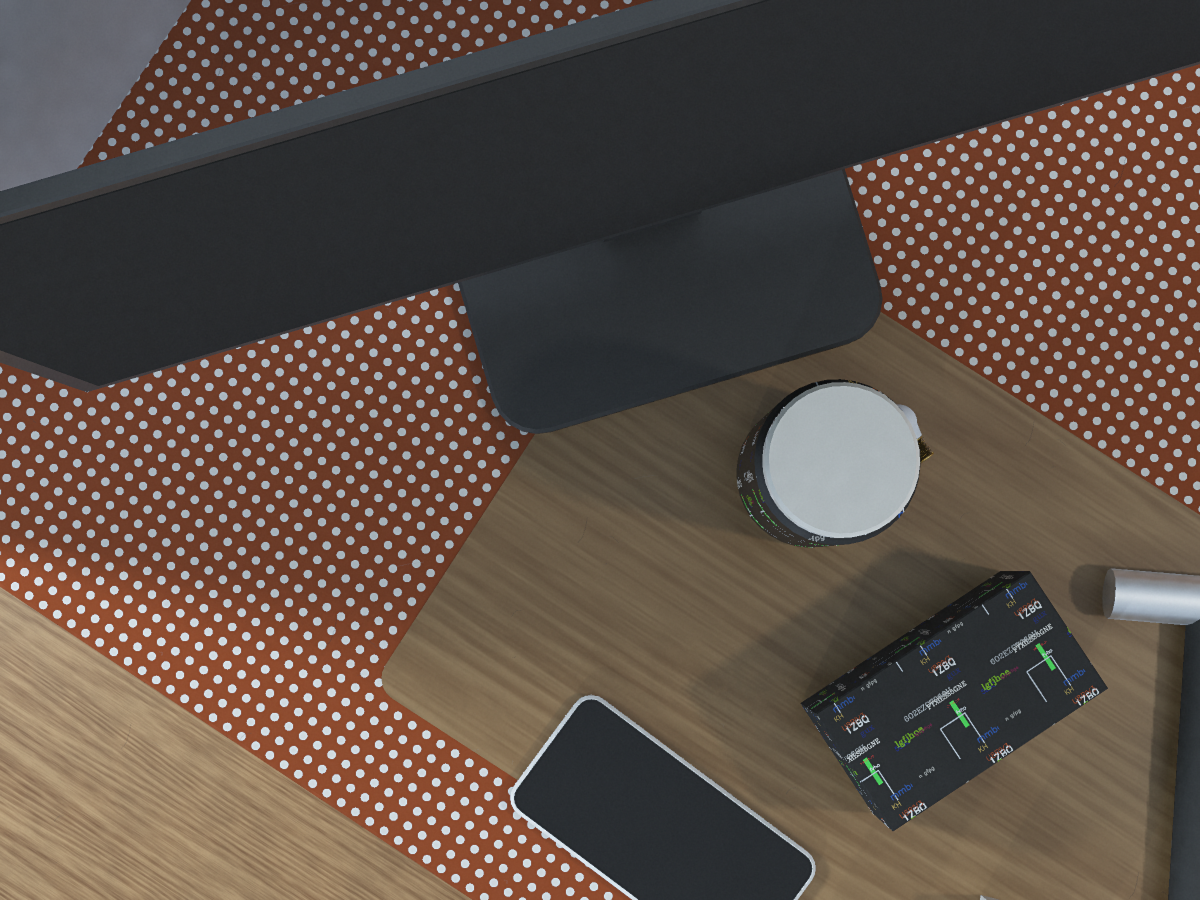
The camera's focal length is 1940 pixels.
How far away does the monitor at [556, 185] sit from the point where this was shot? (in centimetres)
81.3
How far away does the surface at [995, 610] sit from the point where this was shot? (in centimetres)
97.7
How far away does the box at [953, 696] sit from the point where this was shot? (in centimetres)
97.5
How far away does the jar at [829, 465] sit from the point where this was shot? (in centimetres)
90.8
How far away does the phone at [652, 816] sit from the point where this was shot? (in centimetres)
103.6
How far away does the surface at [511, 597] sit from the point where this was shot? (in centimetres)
105.2
